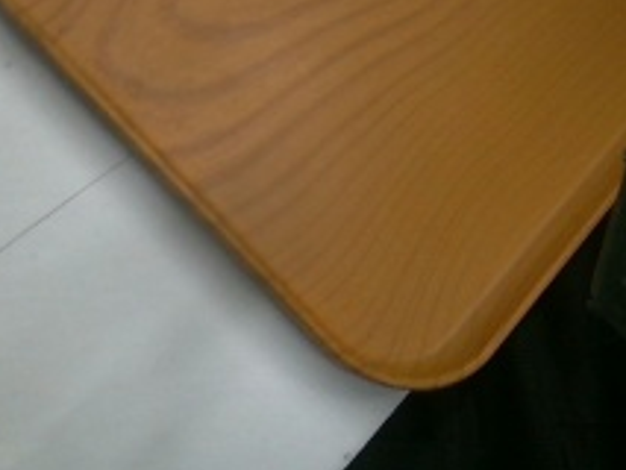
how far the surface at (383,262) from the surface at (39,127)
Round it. 0.11 m
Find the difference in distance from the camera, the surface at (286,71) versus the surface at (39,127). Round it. 0.03 m
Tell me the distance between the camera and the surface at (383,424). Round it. 0.18 m
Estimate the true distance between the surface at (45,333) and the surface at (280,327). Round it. 0.06 m
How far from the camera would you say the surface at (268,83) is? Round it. 0.21 m
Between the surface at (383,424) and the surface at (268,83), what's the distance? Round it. 0.11 m
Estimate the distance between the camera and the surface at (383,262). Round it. 0.20 m
